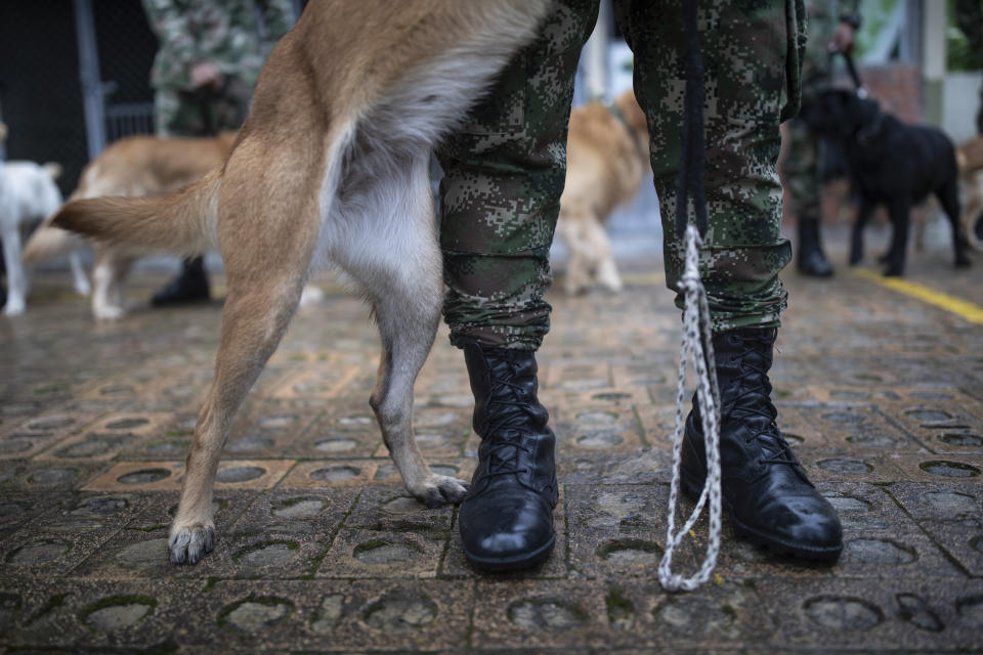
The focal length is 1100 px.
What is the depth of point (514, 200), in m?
1.327
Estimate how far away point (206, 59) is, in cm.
309.6
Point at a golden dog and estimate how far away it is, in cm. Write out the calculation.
Pixel: (128, 181)
Endpoints: (38, 261), (226, 132)
Apparent span = √((226 - 38)² + (261 - 132)²) = 228 px
True span ≈ 65.8 cm
Distance = focal length × true span / apparent span = 1100 × 65.8 / 228 = 317.5 cm
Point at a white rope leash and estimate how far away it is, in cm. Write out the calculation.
Pixel: (708, 418)
Endpoints: (692, 590), (695, 227)
Apparent span = √((695 - 692)² + (590 - 227)²) = 363 px
True span ≈ 39.5 cm
Distance = focal length × true span / apparent span = 1100 × 39.5 / 363 = 119.7 cm
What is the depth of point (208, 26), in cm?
313.1
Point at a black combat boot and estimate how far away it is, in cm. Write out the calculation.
Pixel: (508, 465)
Endpoints: (504, 348), (512, 569)
Apparent span = √((512 - 504)² + (569 - 348)²) = 221 px
True span ≈ 26.8 cm
Distance = focal length × true span / apparent span = 1100 × 26.8 / 221 = 133.4 cm
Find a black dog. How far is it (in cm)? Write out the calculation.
Pixel: (888, 167)
Endpoints: (828, 91), (966, 265)
Apparent span = √((966 - 828)² + (265 - 91)²) = 222 px
True span ≈ 67.8 cm
Distance = focal length × true span / apparent span = 1100 × 67.8 / 222 = 335.9 cm
